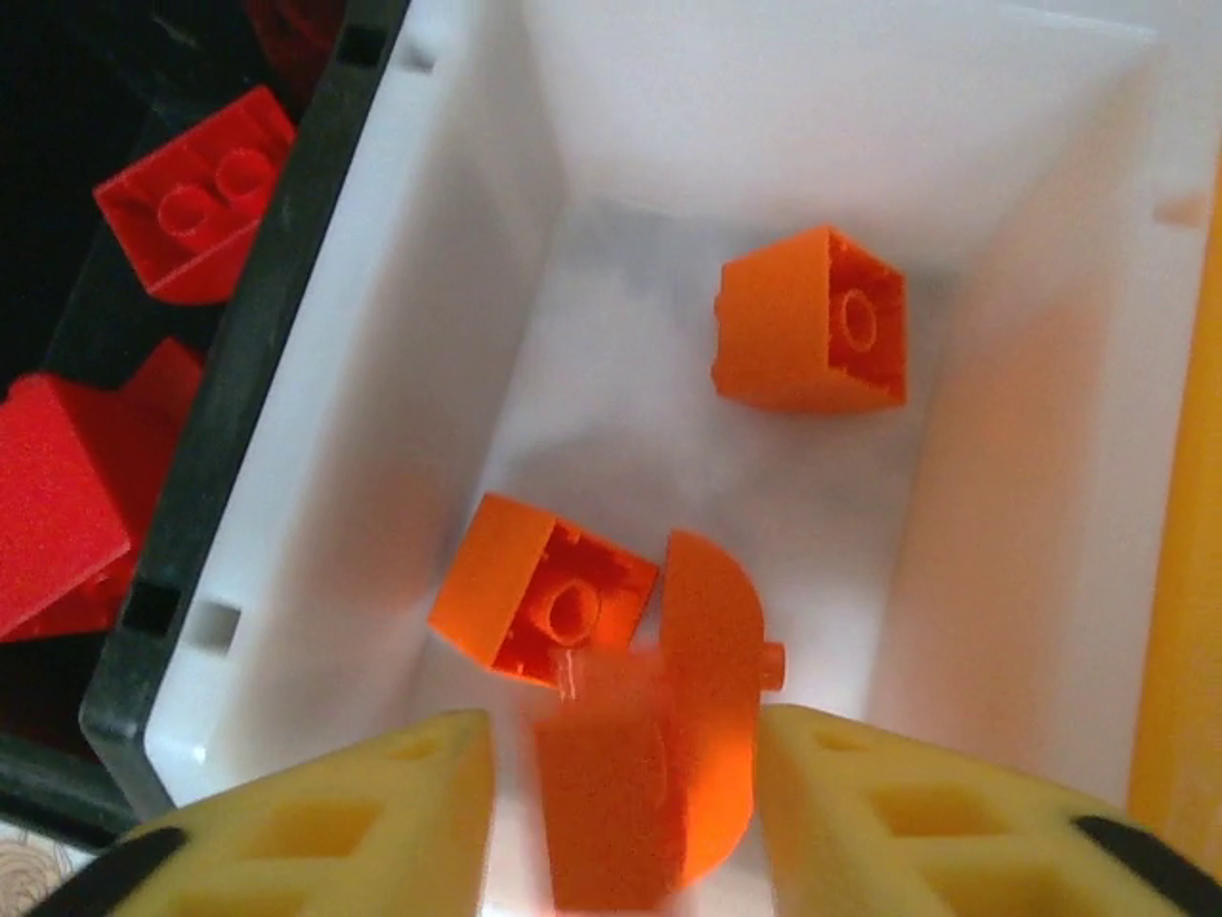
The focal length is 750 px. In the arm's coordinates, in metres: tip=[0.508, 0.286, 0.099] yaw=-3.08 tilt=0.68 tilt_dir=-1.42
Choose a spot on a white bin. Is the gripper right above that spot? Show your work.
White bin: pixel (459, 344)
Where the gripper would land: (640, 714)
Error right in the image ≈ -0.033 m
Error up in the image ≈ 0.068 m
Image right, in the arm's axes = (cos(yaw), sin(yaw)) = (cos(-3.08), sin(-3.08)) = (-0.998, -0.062)
Image up, in the arm's axes = (-sin(yaw), cos(yaw)) = (0.062, -0.998)
Move = error right × image right + error up × image up = -0.033 × (-0.998, -0.062) + 0.068 × (0.062, -0.998) = (0.037, -0.066) m
New position = tip + move = (0.508, 0.286) + (0.037, -0.066) = (0.545, 0.220) m
Length of the move = √(0.037² + (-0.066)²) = 0.076 m
Lined up (within 0.02 m)? 0.076 ≥ 0.02, so no
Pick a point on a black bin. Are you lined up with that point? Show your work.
Black bin: pixel (285, 325)
Where the gripper would land: (640, 714)
Error right in the image ≈ -0.048 m
Error up in the image ≈ 0.057 m
Image right, in the arm's axes = (cos(yaw), sin(yaw)) = (cos(-3.08), sin(-3.08)) = (-0.998, -0.062)
Image up, in the arm's axes = (-sin(yaw), cos(yaw)) = (0.062, -0.998)
Move = error right × image right + error up × image up = -0.048 × (-0.998, -0.062) + 0.057 × (0.062, -0.998) = (0.051, -0.054) m
New position = tip + move = (0.508, 0.286) + (0.051, -0.054) = (0.559, 0.232) m
Length of the move = √(0.051² + (-0.054)²) = 0.074 m
Lined up (within 0.02 m)? 0.074 ≥ 0.02, so no
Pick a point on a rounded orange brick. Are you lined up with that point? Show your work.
Rounded orange brick: pixel (716, 673)
Where the gripper would land: (640, 714)
Error right in the image ≈ 0.013 m
Error up in the image ≈ 0.006 m
Image right, in the arm's axes = (cos(yaw), sin(yaw)) = (cos(-3.08), sin(-3.08)) = (-0.998, -0.062)
Image up, in the arm's axes = (-sin(yaw), cos(yaw)) = (0.062, -0.998)
Move = error right × image right + error up × image up = 0.013 × (-0.998, -0.062) + 0.006 × (0.062, -0.998) = (-0.013, -0.007) m
New position = tip + move = (0.508, 0.286) + (-0.013, -0.007) = (0.495, 0.279) m
Length of the move = √((-0.013)² + (-0.007)²) = 0.015 m
Lined up (within 0.02 m)? 0.015 < 0.02, so yes
